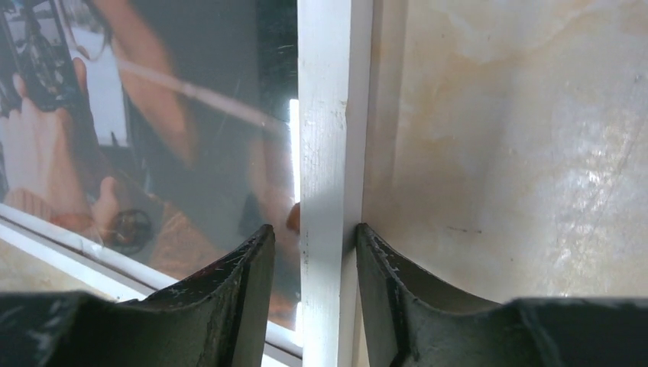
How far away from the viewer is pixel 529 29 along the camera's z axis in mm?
100

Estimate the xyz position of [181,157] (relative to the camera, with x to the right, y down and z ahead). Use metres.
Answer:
(-0.077, -0.016, 0.179)

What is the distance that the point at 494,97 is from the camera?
0.360 ft

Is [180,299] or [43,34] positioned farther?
[43,34]

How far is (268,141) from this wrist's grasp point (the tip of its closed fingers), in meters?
0.047

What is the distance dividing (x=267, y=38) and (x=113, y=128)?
12.4cm

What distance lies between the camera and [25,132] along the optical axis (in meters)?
0.252

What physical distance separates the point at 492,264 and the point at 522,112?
58 mm

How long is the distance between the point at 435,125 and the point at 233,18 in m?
0.098

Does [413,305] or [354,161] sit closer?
[413,305]

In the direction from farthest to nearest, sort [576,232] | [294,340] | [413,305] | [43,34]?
[43,34]
[294,340]
[576,232]
[413,305]

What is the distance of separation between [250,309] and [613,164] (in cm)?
11.6

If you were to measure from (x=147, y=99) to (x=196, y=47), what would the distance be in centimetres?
4.5

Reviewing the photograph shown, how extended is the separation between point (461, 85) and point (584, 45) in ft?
0.113

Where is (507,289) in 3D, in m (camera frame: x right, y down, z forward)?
(0.071, 0.040, 0.127)

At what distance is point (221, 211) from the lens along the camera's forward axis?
0.179 metres

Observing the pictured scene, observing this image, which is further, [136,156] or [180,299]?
[136,156]

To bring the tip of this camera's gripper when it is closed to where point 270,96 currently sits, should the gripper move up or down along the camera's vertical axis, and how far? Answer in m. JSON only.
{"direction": "up", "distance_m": 0.060}

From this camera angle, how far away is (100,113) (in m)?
0.201

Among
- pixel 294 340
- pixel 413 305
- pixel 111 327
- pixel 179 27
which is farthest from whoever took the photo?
pixel 294 340

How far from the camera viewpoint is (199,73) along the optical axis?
0.525 feet

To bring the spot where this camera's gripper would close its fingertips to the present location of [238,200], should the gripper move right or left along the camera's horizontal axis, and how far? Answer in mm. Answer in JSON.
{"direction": "left", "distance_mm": 41}

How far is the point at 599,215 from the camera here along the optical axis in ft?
0.347

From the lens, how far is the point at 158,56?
0.538 ft

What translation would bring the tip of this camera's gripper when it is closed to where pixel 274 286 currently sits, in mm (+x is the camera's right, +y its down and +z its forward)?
(-23, 34, 31)

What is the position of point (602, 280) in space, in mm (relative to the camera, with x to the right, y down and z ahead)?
(95, 32, 111)

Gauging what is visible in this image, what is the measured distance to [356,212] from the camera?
0.142m
